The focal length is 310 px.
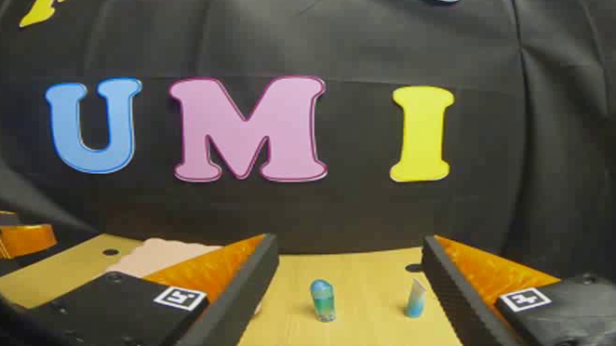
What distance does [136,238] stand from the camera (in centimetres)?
74.7

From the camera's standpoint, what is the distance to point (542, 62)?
63.6cm

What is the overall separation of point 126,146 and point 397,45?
77.5cm

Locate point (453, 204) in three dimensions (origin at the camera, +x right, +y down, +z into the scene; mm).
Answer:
(403, 112, 756)

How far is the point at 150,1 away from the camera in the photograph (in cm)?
57.8

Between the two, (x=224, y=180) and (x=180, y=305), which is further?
(x=224, y=180)

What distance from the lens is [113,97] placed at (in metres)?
0.625

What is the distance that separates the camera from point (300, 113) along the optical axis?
0.681m

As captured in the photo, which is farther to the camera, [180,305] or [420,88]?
[420,88]

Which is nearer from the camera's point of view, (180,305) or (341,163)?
(180,305)

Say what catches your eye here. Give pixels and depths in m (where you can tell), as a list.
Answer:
- tube (415, 299): 0.482 m
- suitcase (157, 253)
- bottle (322, 299): 0.476 m

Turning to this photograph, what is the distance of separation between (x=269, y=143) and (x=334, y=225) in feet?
0.949

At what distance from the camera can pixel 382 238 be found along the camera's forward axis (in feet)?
2.547

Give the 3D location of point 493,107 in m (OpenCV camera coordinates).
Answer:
(0.538, -0.201, 0.714)

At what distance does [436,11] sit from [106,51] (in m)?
0.939

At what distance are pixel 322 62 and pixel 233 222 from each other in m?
0.510

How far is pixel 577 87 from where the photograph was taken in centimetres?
53.9

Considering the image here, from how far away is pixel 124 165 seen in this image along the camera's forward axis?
675mm
